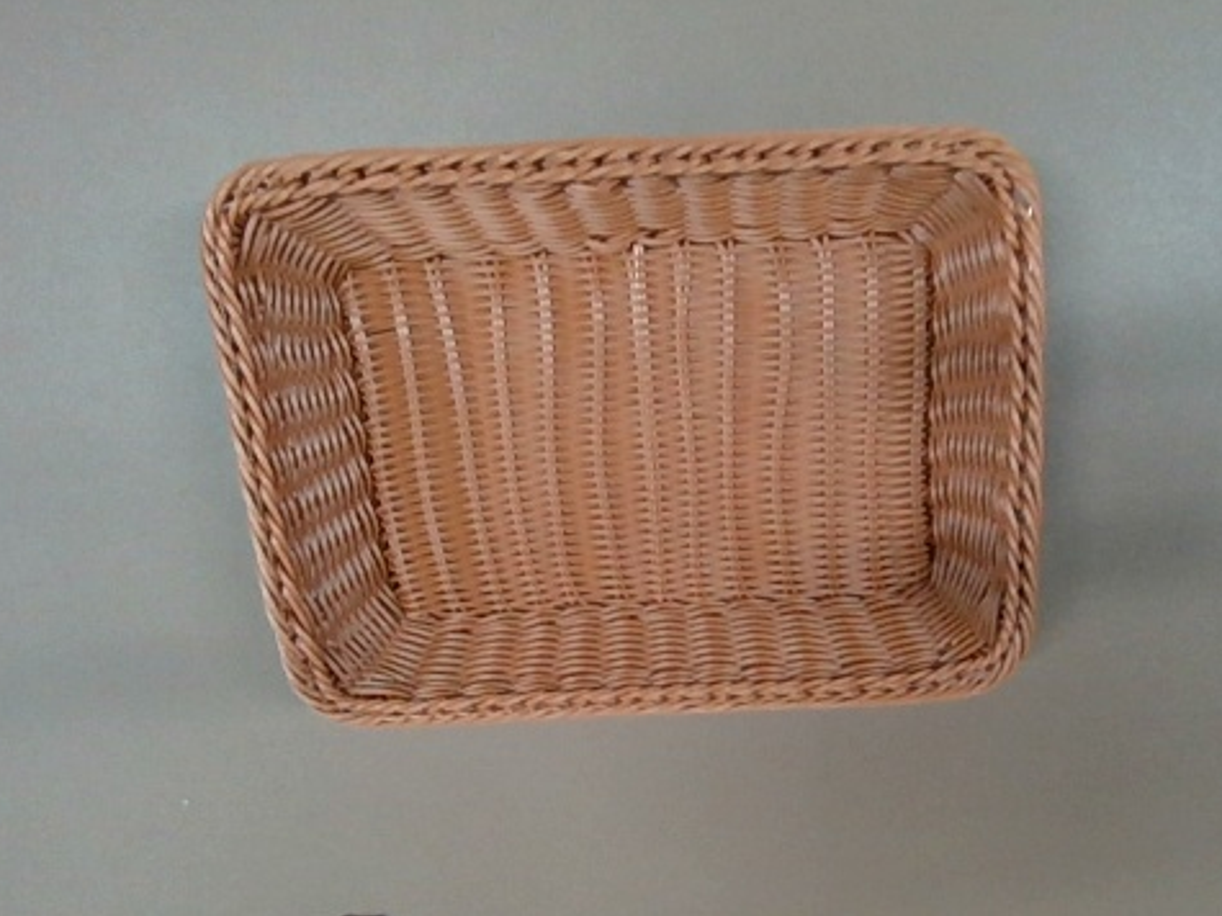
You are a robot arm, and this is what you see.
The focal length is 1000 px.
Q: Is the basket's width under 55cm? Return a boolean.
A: true
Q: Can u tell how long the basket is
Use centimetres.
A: roughly 34cm
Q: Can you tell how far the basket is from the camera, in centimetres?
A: roughly 48cm
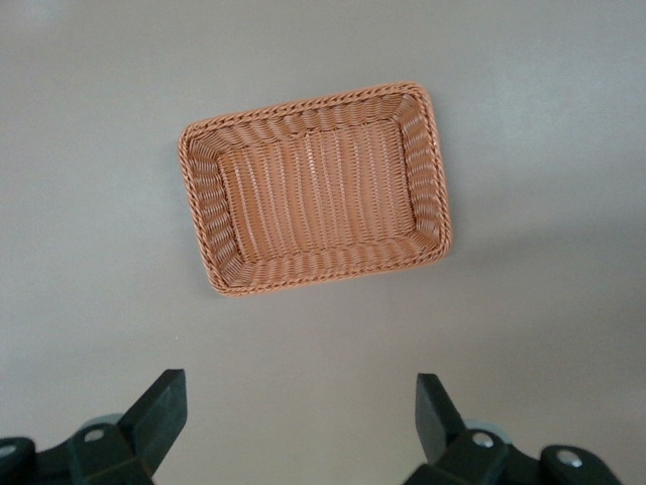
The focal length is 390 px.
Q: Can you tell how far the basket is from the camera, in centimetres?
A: roughly 58cm
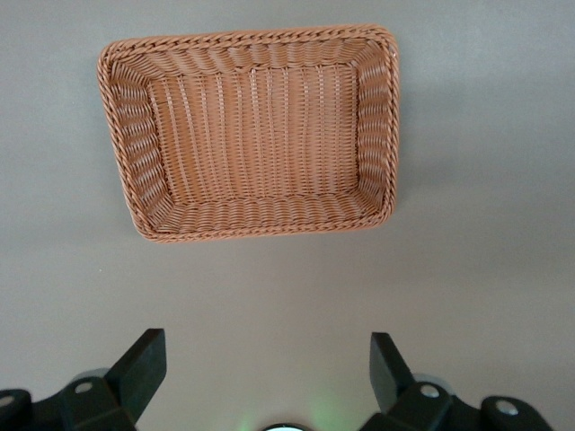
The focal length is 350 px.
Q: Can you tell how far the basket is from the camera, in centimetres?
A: roughly 47cm
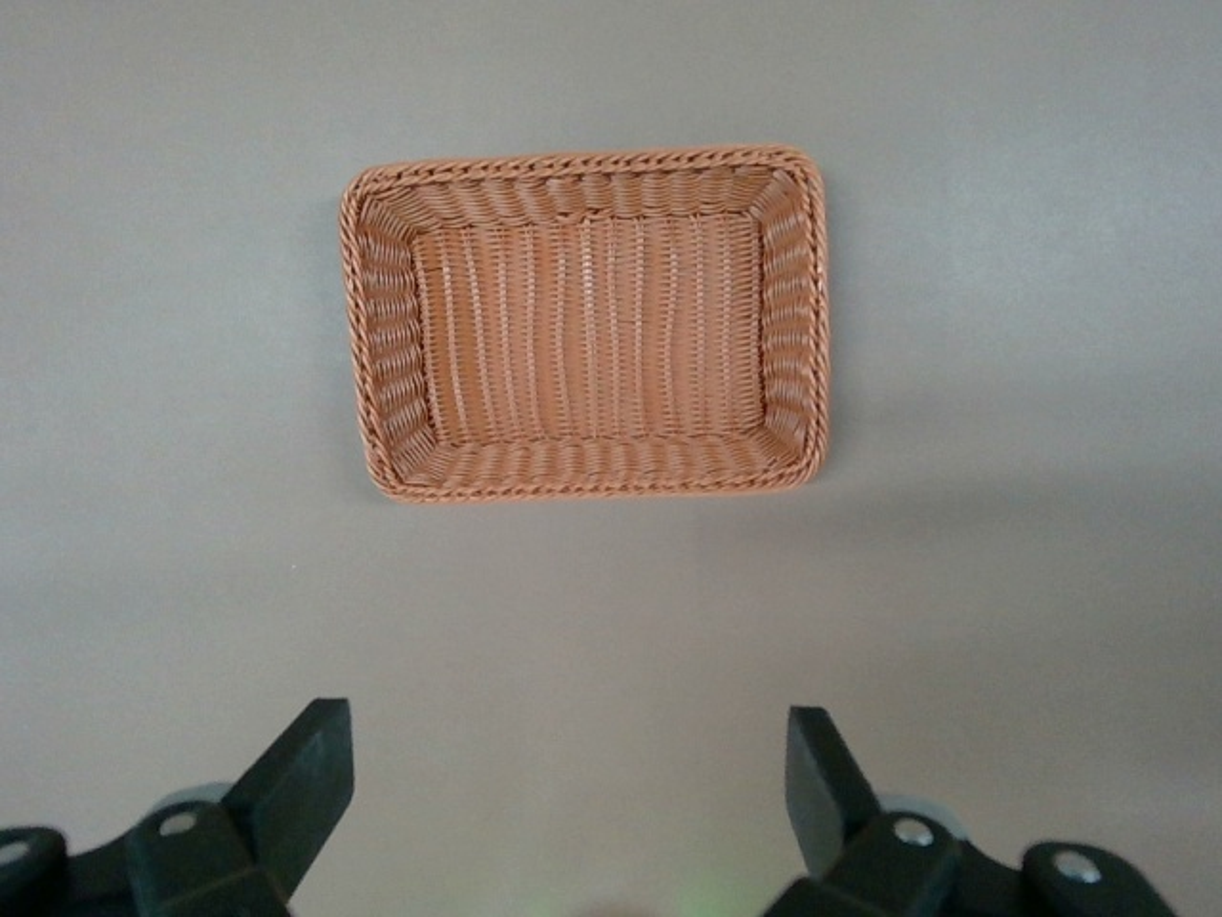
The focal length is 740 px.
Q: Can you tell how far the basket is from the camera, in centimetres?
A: roughly 59cm
